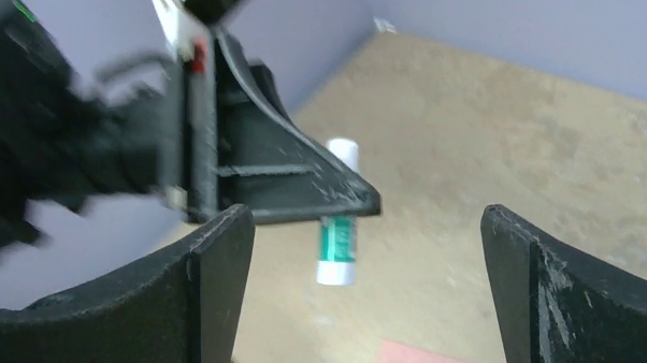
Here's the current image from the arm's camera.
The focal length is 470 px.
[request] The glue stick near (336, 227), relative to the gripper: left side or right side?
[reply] left
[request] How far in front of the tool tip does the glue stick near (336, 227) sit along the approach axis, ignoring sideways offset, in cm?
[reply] 5.6 cm
